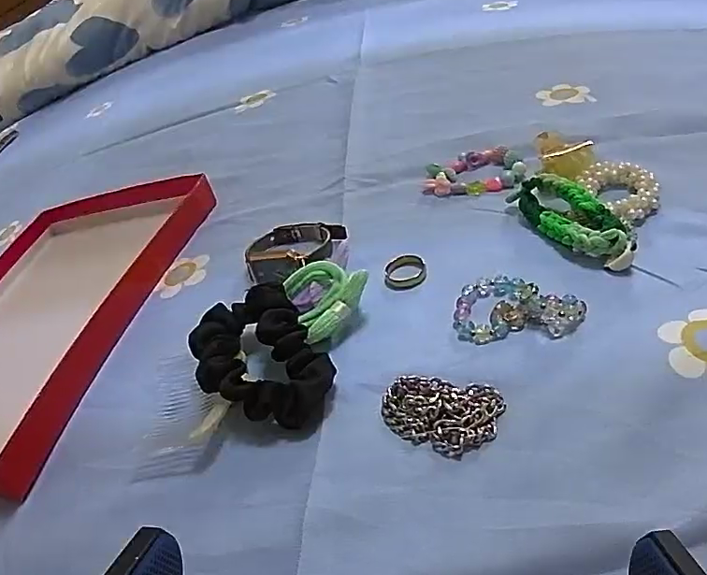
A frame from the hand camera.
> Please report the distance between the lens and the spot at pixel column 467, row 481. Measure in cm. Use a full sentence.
Looking through the camera, the spot at pixel column 467, row 481 is about 20.8 centimetres away.
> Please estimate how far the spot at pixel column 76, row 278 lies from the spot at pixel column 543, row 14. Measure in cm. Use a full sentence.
Measured point to point, the spot at pixel column 76, row 278 and the spot at pixel column 543, row 14 are 59.6 centimetres apart.
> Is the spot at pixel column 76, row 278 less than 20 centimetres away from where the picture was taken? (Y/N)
N
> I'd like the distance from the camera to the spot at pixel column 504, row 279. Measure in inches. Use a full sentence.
The estimated depth of the spot at pixel column 504, row 279 from the camera is 11.5 inches.
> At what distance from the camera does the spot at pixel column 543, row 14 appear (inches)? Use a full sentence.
The camera is separated from the spot at pixel column 543, row 14 by 24.9 inches.
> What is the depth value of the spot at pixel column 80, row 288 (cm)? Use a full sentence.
In this image, the depth of the spot at pixel column 80, row 288 is roughly 42.3 centimetres.
